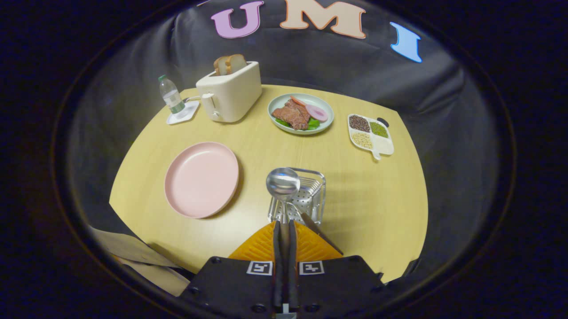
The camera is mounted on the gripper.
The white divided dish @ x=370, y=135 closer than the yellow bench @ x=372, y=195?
No.
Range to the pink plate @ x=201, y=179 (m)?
The depth is 0.317 m.
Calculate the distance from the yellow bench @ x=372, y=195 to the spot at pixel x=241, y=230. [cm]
It comes to 32.4 cm.
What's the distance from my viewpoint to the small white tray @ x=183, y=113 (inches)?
I'd estimate 16.9 in.
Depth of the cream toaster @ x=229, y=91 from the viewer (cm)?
Its depth is about 31.1 cm.
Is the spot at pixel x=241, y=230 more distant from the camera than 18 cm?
Yes.
